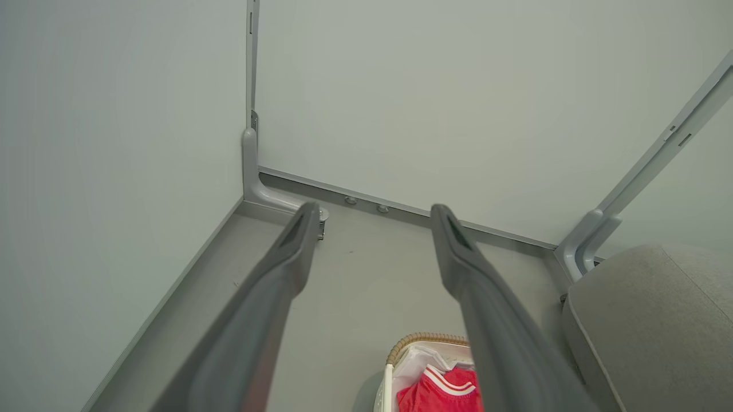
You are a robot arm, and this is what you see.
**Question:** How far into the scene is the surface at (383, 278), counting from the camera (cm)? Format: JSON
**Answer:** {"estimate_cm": 62.9}

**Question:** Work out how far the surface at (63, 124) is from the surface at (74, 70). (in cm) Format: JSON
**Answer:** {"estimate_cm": 4.2}

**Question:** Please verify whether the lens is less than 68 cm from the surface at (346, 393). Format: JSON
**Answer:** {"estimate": true}

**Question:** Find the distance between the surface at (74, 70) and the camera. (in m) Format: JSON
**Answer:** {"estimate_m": 0.196}

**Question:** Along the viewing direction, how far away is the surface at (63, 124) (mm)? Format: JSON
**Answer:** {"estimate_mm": 199}

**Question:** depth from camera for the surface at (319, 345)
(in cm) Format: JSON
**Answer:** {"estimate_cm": 48.3}

